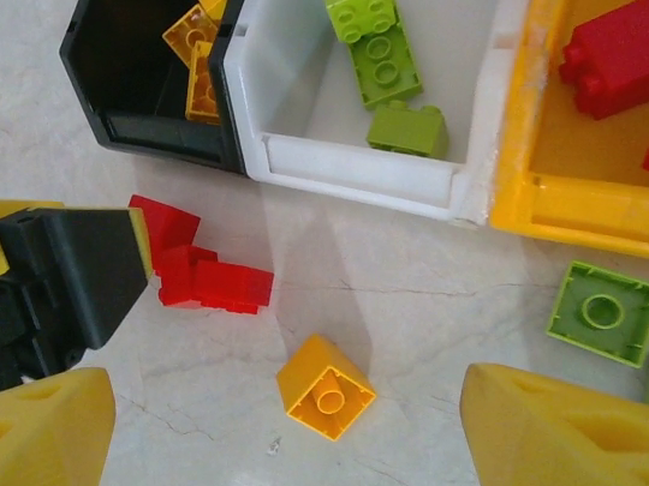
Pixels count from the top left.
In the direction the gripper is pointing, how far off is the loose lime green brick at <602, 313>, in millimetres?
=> ~79 millimetres
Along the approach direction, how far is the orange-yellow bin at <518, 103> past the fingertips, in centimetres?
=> ~9.3 centimetres
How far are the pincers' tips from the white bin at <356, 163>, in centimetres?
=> ~14.1 centimetres
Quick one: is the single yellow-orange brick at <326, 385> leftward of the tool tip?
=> nope
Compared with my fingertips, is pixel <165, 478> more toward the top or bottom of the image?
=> bottom
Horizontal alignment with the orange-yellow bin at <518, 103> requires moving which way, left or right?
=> right
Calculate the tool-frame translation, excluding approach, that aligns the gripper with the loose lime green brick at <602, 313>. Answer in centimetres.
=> 12.5 centimetres to the right, 4.4 centimetres down
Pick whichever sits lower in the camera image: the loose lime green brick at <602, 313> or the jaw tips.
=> the jaw tips
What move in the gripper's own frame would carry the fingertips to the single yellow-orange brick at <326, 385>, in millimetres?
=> 20 millimetres to the right, 95 millimetres down, 92 millimetres forward
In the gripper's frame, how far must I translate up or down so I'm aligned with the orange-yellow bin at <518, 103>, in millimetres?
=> 35 millimetres up
